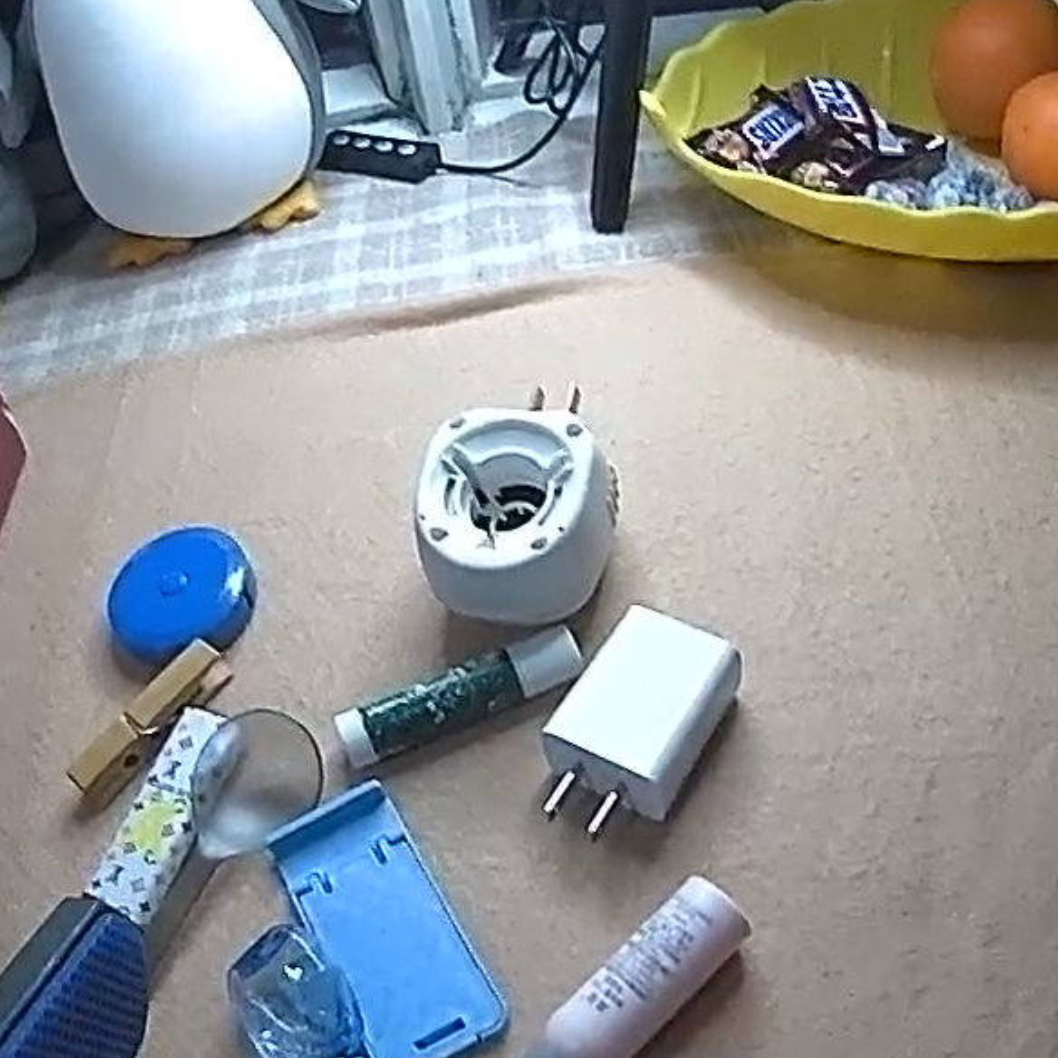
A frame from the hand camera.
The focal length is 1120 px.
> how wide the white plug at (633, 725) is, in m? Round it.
About 0.04 m
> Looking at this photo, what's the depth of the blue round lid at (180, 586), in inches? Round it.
About 13 in
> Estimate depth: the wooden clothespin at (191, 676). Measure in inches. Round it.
About 13 in
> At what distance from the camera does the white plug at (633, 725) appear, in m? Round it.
About 0.28 m
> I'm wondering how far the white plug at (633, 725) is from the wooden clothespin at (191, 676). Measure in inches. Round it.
About 5 in
